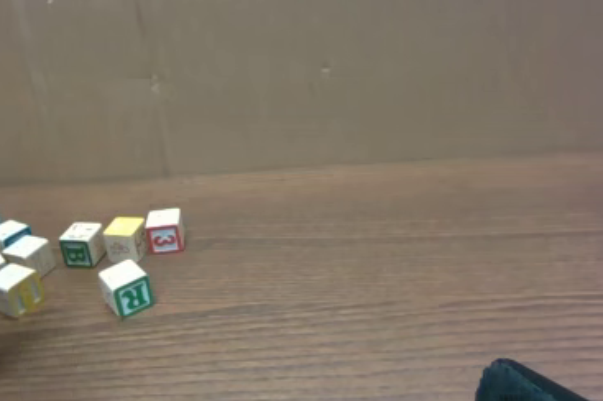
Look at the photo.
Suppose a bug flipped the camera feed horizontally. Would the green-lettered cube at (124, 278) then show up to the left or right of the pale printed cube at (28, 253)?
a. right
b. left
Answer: b
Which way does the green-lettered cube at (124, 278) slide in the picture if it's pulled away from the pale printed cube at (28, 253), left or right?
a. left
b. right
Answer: b
